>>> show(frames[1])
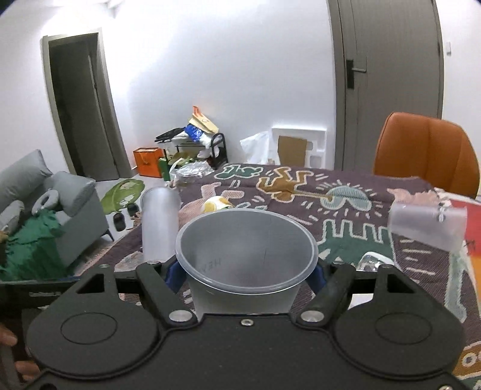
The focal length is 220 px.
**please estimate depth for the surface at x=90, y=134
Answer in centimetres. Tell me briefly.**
About 229 centimetres.

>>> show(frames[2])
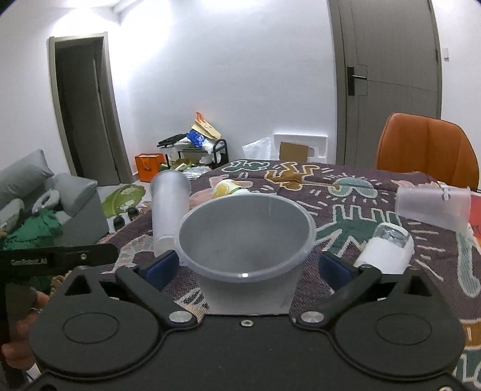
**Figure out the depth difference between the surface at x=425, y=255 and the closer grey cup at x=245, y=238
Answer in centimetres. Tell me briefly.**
Just about 8 centimetres.

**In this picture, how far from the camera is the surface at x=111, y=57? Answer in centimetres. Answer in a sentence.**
It's roughly 189 centimetres from the lens.

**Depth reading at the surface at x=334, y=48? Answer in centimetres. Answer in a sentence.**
That's 126 centimetres.

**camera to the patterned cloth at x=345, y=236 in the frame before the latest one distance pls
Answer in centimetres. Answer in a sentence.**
The camera is 35 centimetres from the patterned cloth at x=345, y=236 in the frame before the latest one.

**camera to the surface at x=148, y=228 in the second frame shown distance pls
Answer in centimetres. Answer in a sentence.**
I'd estimate 39 centimetres.

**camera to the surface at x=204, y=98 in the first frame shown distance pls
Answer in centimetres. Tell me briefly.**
Estimated at 186 centimetres.

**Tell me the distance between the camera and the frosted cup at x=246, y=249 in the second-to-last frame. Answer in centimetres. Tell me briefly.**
Around 15 centimetres.

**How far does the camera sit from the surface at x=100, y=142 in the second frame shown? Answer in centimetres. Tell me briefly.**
Roughly 236 centimetres from the viewpoint.

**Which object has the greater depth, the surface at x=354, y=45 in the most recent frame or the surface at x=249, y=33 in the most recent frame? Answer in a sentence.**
That would be the surface at x=249, y=33 in the most recent frame.

